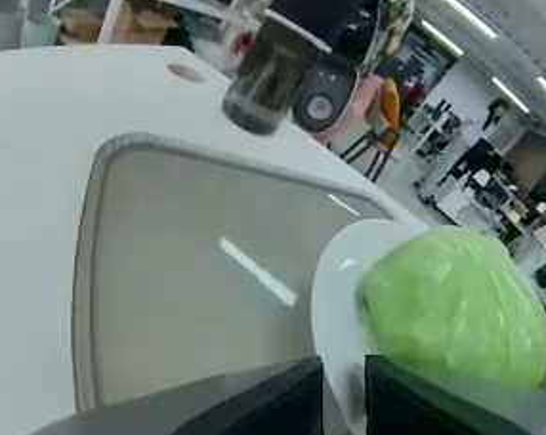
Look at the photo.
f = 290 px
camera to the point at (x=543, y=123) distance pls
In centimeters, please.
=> around 357.6 cm
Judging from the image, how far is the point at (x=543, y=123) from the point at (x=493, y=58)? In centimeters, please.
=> around 151.9 cm
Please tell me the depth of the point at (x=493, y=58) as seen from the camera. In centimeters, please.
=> around 362.2 cm
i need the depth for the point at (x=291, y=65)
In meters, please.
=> around 0.317 m
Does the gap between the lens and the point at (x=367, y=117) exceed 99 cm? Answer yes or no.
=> yes
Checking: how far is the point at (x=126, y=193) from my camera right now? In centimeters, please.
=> around 20.1 cm
